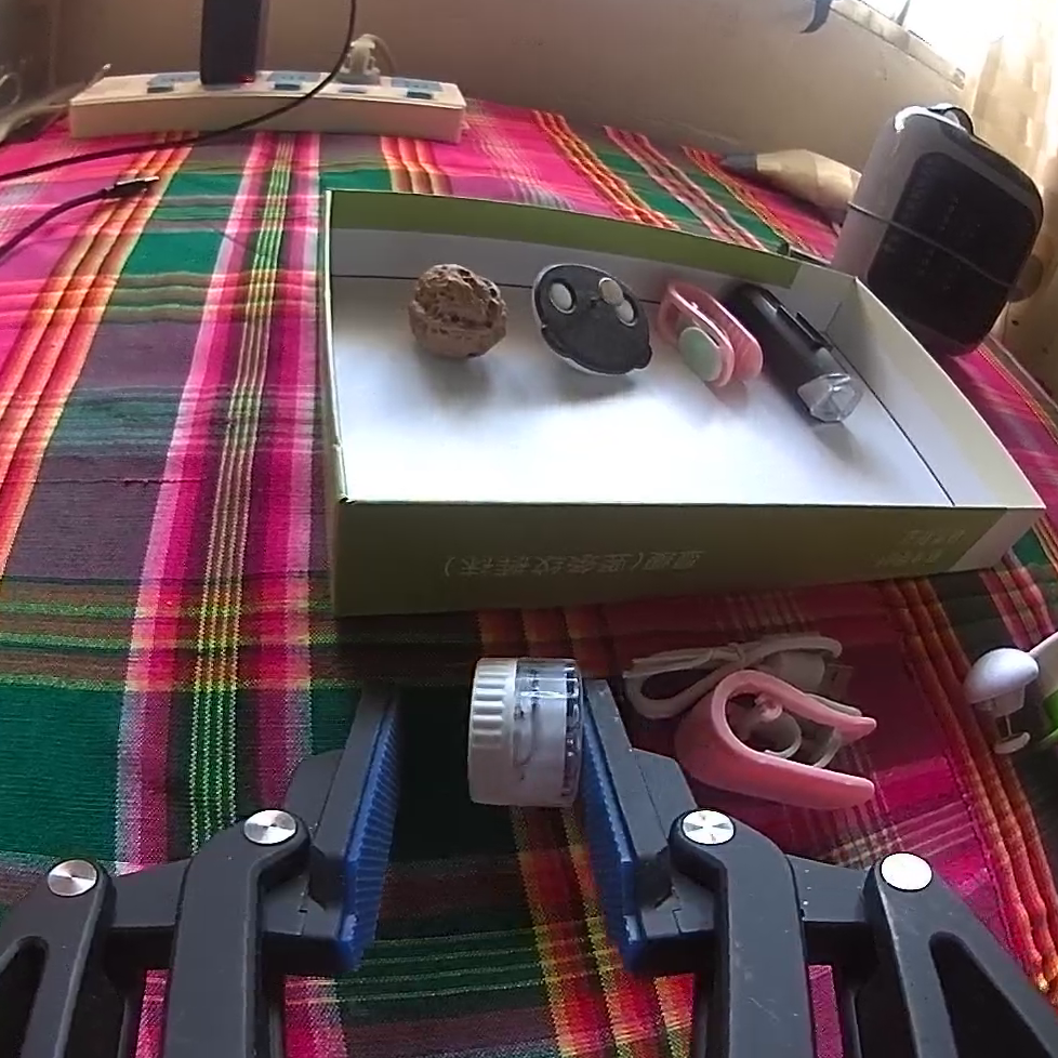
> If pixels are streamed from the bottom row upward, does the bumpy brown nut at pixel (458,315) arrive after the white power strip?
A. yes
B. no
B. no
> To push the white power strip away from the bumpy brown nut at pixel (458,315), should I put my hand on the right or left side of the white power strip, as seen from the camera?
A. left
B. right
B. right
> If you slide a card upward over the picture from the bottom, which of the bumpy brown nut at pixel (458,315) or the white power strip disappears later?
A. the bumpy brown nut
B. the white power strip
B. the white power strip
> Which would a tape measure from the camera show a smaller reading for, the white power strip or the bumpy brown nut at pixel (458,315)?
A. the white power strip
B. the bumpy brown nut
B. the bumpy brown nut
> If someone looked at this image through the back of the sheet, on which side of the white power strip would they see the bumpy brown nut at pixel (458,315), left or right?
A. left
B. right
A. left
> If the white power strip were picked up and set down right beside the bumpy brown nut at pixel (458,315), would it have moved mostly toward the camera or away from the camera?
A. away from the camera
B. toward the camera
B. toward the camera
